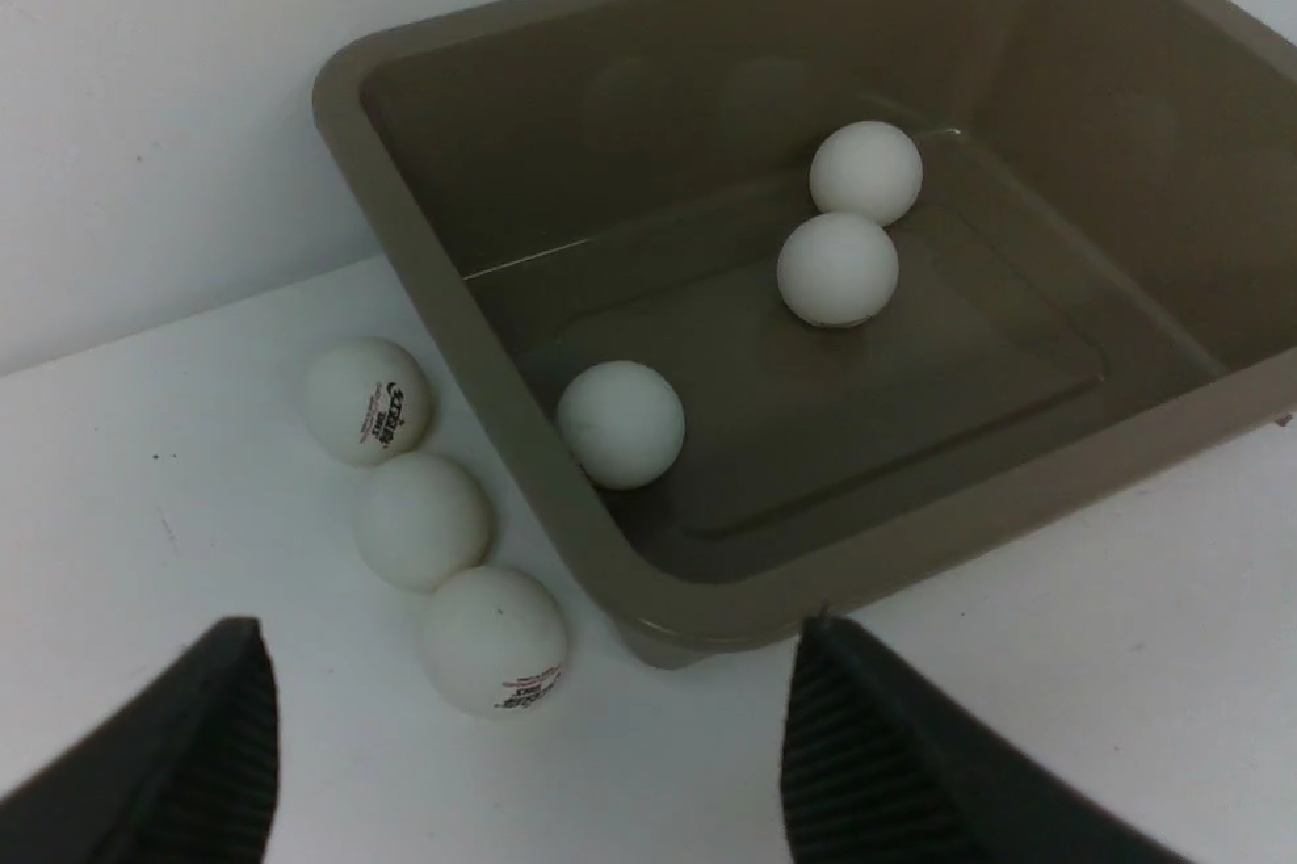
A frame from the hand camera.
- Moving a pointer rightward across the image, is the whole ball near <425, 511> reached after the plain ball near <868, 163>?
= no
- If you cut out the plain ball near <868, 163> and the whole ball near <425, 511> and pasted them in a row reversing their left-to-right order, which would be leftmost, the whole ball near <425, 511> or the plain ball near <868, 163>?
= the plain ball
